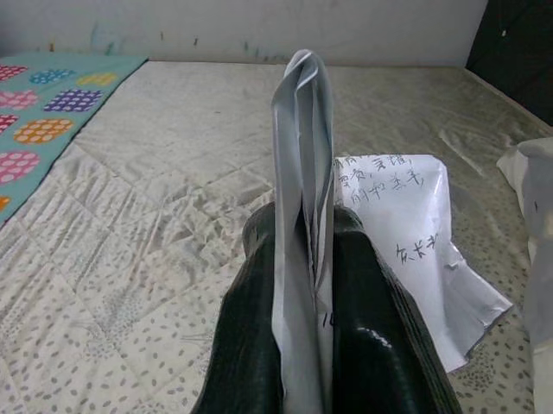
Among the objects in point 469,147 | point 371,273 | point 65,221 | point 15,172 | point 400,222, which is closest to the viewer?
point 371,273

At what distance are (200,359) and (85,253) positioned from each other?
0.272 metres

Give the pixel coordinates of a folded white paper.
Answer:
(301, 173)

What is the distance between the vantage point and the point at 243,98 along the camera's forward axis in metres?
1.045

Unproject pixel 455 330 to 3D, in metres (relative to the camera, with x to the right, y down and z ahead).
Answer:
(0.058, 0.041, 0.113)

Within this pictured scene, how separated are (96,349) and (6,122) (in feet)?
2.444

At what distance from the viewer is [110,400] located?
385 millimetres

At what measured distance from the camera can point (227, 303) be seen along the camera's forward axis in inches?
2.54

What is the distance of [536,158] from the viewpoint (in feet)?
2.179

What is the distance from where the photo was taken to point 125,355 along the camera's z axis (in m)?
0.425

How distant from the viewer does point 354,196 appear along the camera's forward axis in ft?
0.402

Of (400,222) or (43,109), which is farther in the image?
(43,109)

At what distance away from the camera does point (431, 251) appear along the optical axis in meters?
0.123

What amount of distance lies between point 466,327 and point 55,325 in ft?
1.653

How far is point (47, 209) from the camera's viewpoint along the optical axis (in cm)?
63.3

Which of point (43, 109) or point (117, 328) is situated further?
point (43, 109)

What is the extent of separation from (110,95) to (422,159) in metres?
1.104

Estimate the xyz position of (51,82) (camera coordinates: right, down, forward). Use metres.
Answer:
(-0.698, -0.379, 1.070)
